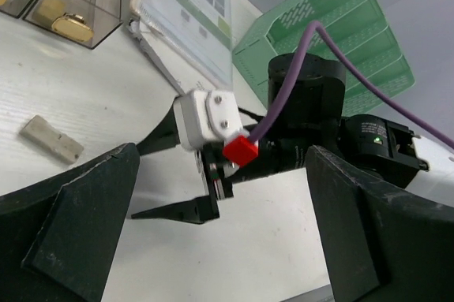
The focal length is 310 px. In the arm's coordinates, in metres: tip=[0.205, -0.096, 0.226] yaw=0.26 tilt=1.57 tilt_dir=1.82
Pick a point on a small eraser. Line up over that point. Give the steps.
Small eraser: at (38, 130)
Where the gripper would land: (27, 237)
Offset right in the picture ≈ -0.031 m (as if seen from straight overhead; perspective puts the point's pixel right of the landing spot)
Offset up in the picture ≈ 0.085 m
Picture right, in the arm's axes = (cos(yaw), sin(yaw)) = (cos(0.26), sin(0.26)) = (0.966, 0.257)
Picture up, in the arm's axes = (-sin(yaw), cos(yaw)) = (-0.257, 0.966)
Move = offset right * picture right + offset up * picture up = -0.031 * (0.966, 0.257) + 0.085 * (-0.257, 0.966) = (-0.052, 0.074) m
New position = tip + move = (0.205, -0.096) + (-0.052, 0.074) = (0.153, -0.022) m
Length of the move = sqrt((-0.052)^2 + 0.074^2) = 0.090 m
Lined up already (within 0.02 m)? 0.090 >= 0.02, so no
